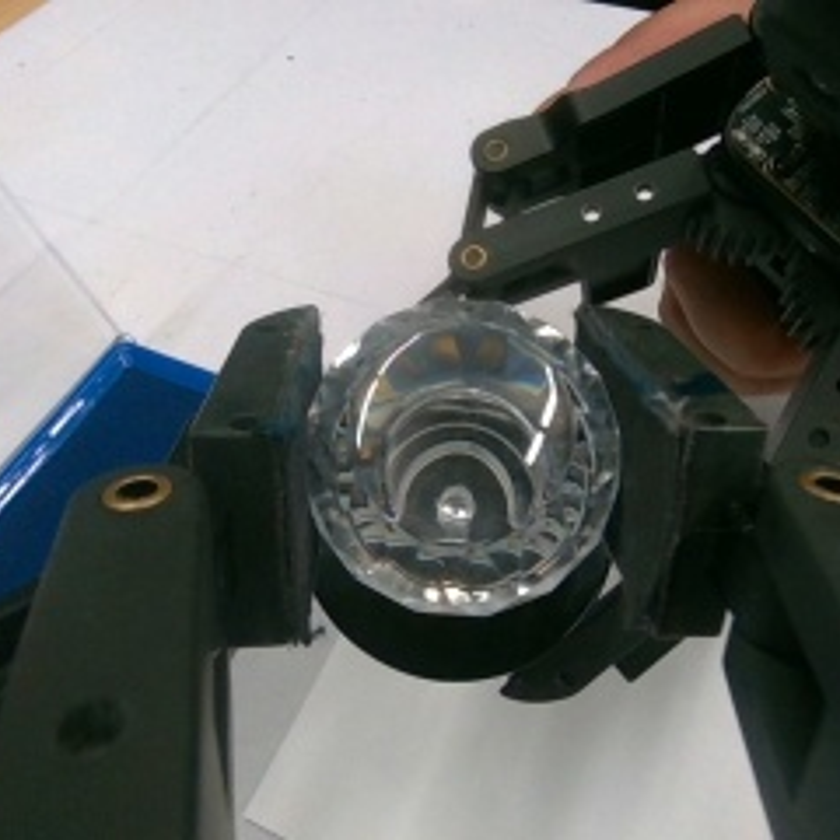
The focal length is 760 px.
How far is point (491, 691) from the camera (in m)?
0.21
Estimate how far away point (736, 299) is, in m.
0.17
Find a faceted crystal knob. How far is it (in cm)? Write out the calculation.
Position in the image: (463, 418)
Endpoints: (463, 302), (463, 614)
Apparent span = 614 - 302 = 312 px
Physical span: about 3.8 cm
Distance from the camera = focal length * physical span / apparent span = 760 * 3.8 / 312 = 9.3 cm
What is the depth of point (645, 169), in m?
0.14
